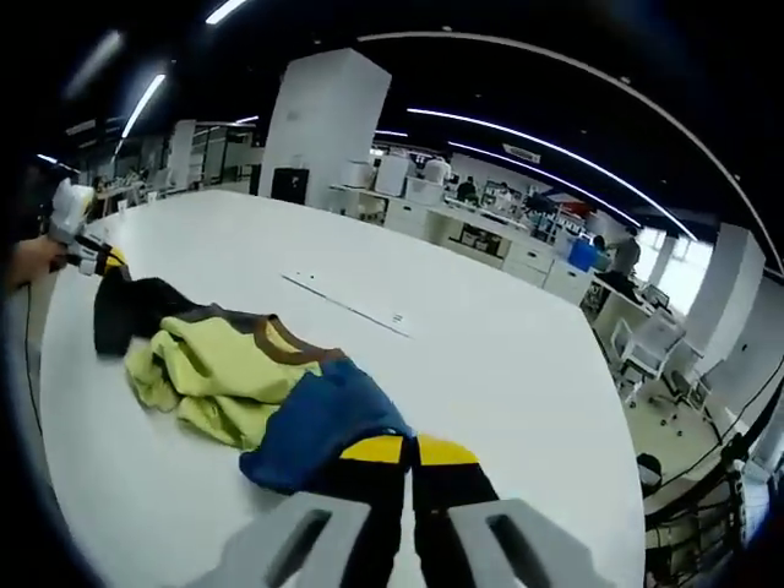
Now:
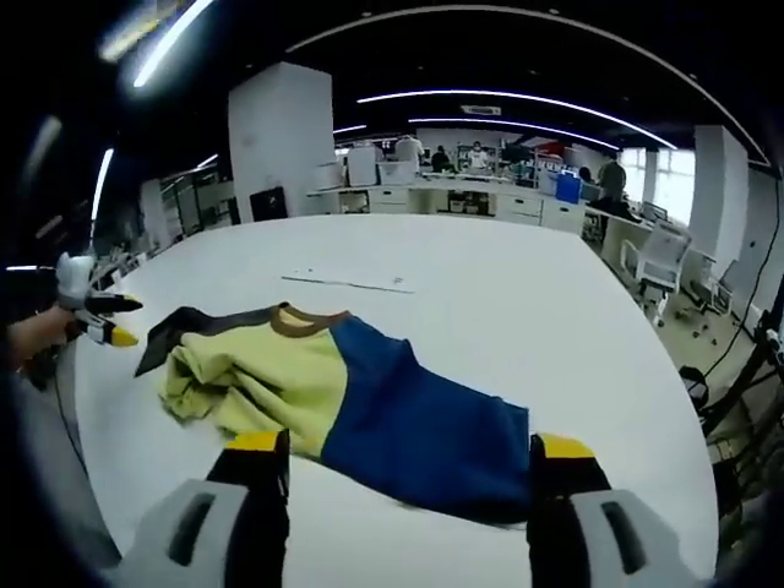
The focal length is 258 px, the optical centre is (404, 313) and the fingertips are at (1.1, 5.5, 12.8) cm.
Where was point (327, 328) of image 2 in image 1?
[316, 362]
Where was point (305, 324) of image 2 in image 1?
[293, 349]
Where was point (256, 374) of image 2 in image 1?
[229, 388]
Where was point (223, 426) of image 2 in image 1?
[185, 433]
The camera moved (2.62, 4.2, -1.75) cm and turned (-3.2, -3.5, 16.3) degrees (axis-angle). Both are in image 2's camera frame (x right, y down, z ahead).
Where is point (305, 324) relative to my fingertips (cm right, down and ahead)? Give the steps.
Match in image 1: (293, 349)
Lens distortion: too large to triangulate
Estimated depth ≈ 34.7 cm
Right of the camera ≈ -14.0 cm
Down from the camera ≈ 1.5 cm
Offset = (right, down, depth) - fingertips = (-14.0, 1.5, 34.7) - (1.1, 5.5, 12.8) = (-15.1, -4.0, 21.9) cm
Would closing now pinch that exact spot? no
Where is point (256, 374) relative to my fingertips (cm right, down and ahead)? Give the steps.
Match in image 1: (229, 388)
Lens distortion: too large to triangulate
Estimated depth ≈ 22.6 cm
Right of the camera ≈ -15.0 cm
Down from the camera ≈ 6.1 cm
Offset = (right, down, depth) - fingertips = (-15.0, 6.1, 22.6) - (1.1, 5.5, 12.8) = (-16.1, 0.6, 9.8) cm
Would closing now pinch that exact spot? no
